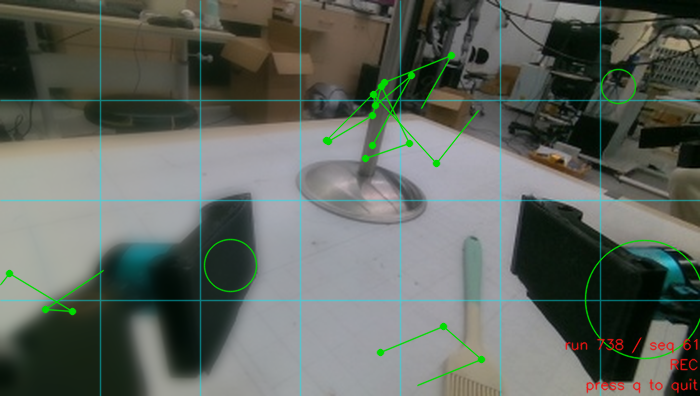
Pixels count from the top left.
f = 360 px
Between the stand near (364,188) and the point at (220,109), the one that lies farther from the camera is the point at (220,109).
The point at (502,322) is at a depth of 258 millimeters.
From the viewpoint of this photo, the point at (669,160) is 3486 millimeters away.
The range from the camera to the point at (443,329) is 242 millimeters.
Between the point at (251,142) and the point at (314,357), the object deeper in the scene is the point at (251,142).
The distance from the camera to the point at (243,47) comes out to 2234 millimeters.
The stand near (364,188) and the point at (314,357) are 213 millimeters apart.
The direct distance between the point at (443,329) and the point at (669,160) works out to 4488 millimeters.
